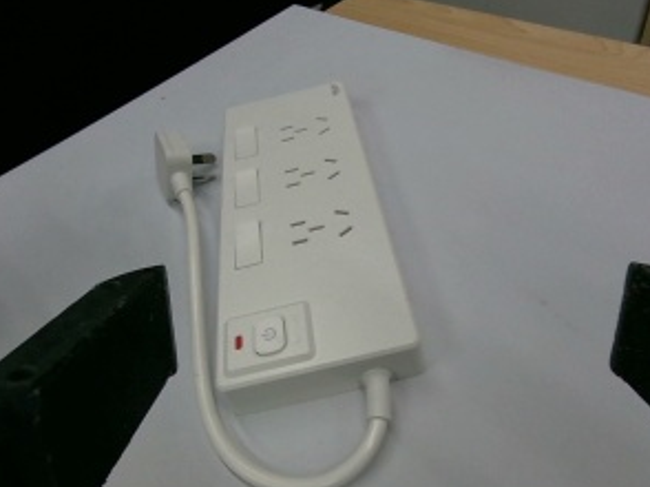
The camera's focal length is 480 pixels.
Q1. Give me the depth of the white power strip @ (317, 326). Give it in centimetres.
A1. roughly 20.3cm

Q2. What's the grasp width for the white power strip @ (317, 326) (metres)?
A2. roughly 0.083m

